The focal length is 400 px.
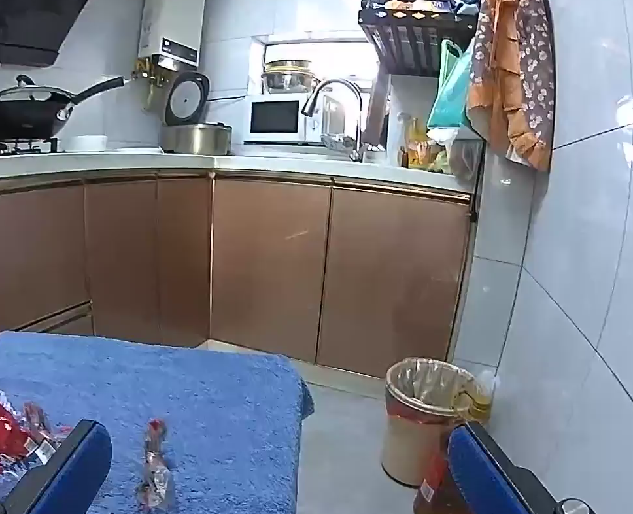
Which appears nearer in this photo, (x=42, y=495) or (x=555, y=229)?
(x=42, y=495)

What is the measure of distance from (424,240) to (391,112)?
767mm

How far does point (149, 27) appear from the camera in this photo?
5.095ft

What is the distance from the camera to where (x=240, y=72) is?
6.275 ft

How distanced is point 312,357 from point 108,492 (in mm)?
1155

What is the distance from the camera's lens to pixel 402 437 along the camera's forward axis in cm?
92.8

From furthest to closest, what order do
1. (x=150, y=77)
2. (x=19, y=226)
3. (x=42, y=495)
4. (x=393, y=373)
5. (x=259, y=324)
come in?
(x=150, y=77), (x=259, y=324), (x=393, y=373), (x=19, y=226), (x=42, y=495)

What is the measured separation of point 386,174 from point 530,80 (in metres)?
0.566

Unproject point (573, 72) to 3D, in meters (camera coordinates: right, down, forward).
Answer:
(0.496, -0.369, 0.597)

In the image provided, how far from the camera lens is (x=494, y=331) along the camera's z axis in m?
1.045

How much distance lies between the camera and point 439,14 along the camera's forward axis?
42.23 inches

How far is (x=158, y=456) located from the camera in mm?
345

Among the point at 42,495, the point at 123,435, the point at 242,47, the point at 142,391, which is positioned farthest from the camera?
the point at 242,47

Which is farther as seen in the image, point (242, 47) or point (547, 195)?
point (242, 47)

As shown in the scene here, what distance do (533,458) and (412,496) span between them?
0.472 m

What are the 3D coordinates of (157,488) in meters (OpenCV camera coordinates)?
(-0.145, 0.211, 0.306)

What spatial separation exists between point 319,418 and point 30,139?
49.86 inches

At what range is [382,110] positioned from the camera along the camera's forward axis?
173.8 centimetres

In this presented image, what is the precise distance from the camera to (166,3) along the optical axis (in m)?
1.522

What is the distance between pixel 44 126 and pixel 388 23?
1088 millimetres

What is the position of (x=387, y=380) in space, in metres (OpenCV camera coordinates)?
(0.183, 0.309, 0.975)

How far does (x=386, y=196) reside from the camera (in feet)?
4.123

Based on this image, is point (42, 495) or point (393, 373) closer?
point (42, 495)
